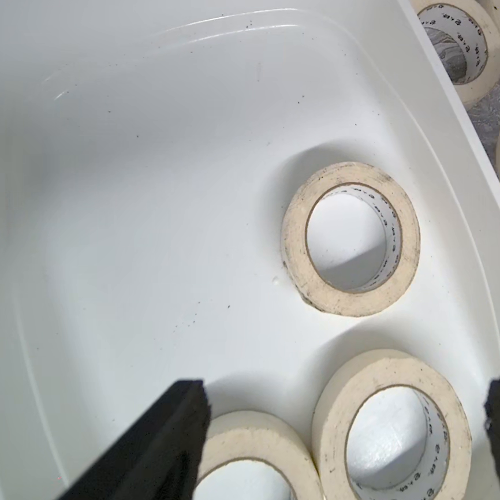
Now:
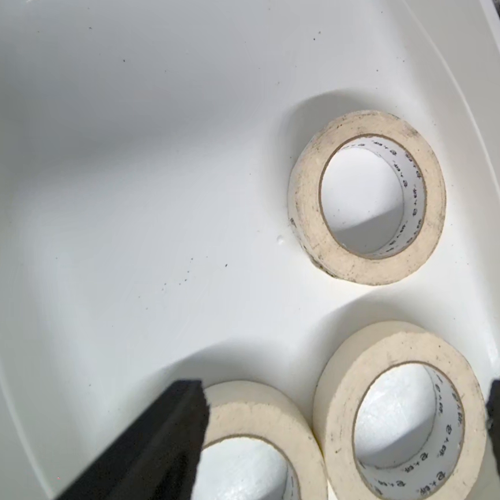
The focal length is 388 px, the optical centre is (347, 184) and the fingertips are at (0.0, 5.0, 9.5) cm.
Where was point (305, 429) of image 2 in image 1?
[302, 451]
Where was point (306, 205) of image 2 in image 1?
[294, 249]
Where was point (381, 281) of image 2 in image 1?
[365, 312]
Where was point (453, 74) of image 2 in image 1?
[419, 124]
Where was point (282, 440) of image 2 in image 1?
[281, 461]
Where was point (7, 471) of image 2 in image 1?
[46, 487]
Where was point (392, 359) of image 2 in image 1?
[378, 383]
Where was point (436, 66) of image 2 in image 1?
[405, 118]
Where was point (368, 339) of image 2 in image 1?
[356, 367]
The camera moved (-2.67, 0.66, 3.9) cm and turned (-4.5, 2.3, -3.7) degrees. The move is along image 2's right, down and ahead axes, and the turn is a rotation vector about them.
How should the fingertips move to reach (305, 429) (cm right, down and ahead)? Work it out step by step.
In image 1: (302, 451)
Lens distortion: small
Without the rotation = (302, 451) rotated by (4.5, -2.3, 3.7) degrees = (273, 406)
Parallax in x = 273 - 305 = -32 px
Pixels from centre = 273 - 347 = -74 px
Depth = (focal length · move right - pixels from centre · move ahead) / parallax = (388 · (-2.67) - (-74) · 3.9) / (-32) = (-1035.96 - (-288.6)) / (-32) = -747.36 / (-32) = 23.4 cm
Right of the camera ≈ -2.5 cm
Down from the camera ≈ 13.8 cm
From the fingertips = (right, down, depth) - fingertips = (-2.5, 13.8, 23.4) - (0.0, 5.0, 9.5) = (-2.5, 8.8, 13.9) cm
Would the fingertips close on that exact spot? no
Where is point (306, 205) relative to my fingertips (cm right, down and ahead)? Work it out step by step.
In image 1: (294, 249)
Lens distortion: small
Without the rotation = (294, 249) rotated by (4.5, -2.3, 3.7) degrees = (276, 214)
Parallax in x = 276 - 306 = -30 px
Pixels from centre = 276 - 347 = -71 px
Depth = (focal length · move right - pixels from centre · move ahead) / parallax = (388 · (-2.67) - (-71) · 3.9) / (-30) = (-1035.96 - (-276.9)) / (-30) = -759.06 / (-30) = 25.3 cm
Right of the camera = (x - centre x) · depth / focal length = (306 - 347) · 25.3 / 388 = -2.7 cm
Down from the camera = (y - centre y) · depth / focal length = (205 - 184) · 25.3 / 388 = 1.4 cm
From the fingertips = (right, down, depth) - fingertips = (-2.7, 1.4, 25.3) - (0.0, 5.0, 9.5) = (-2.7, -3.6, 15.8) cm
Would the fingertips close on that exact spot? no
